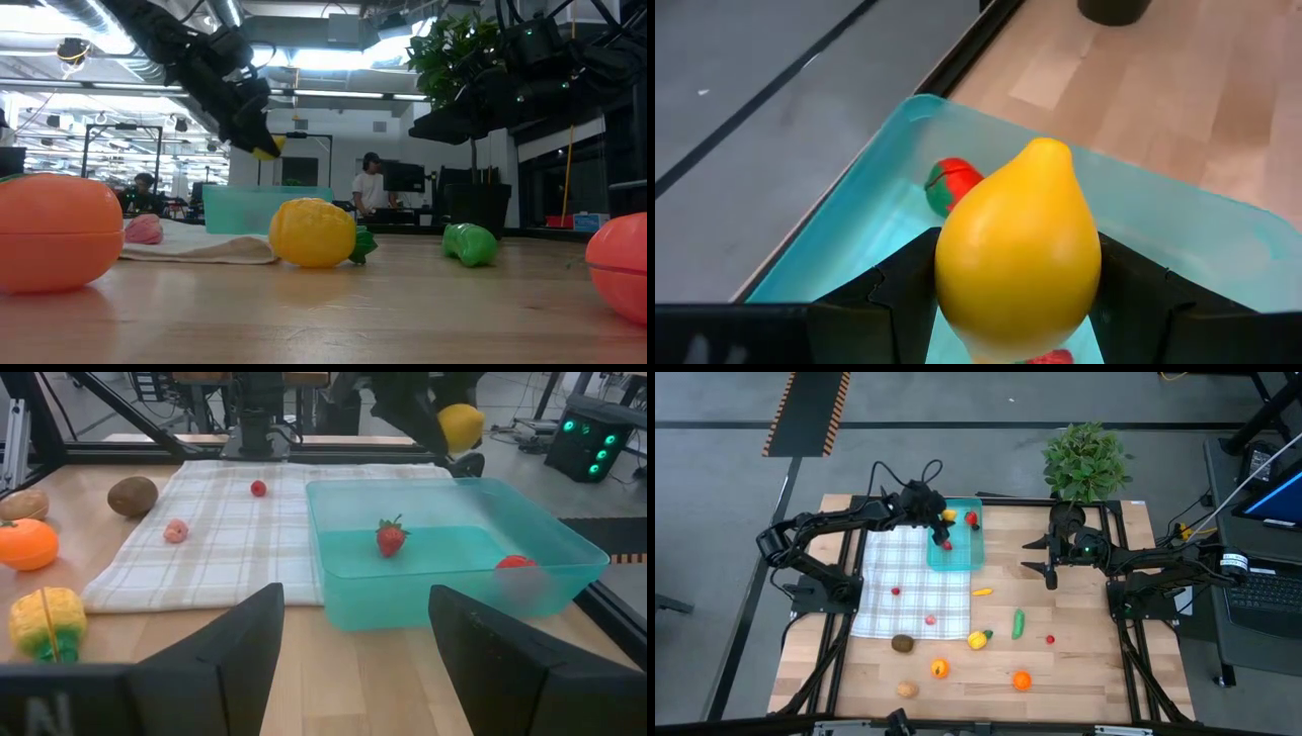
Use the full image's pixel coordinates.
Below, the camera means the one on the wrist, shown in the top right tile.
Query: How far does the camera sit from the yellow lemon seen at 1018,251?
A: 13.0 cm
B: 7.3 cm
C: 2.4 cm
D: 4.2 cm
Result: B: 7.3 cm
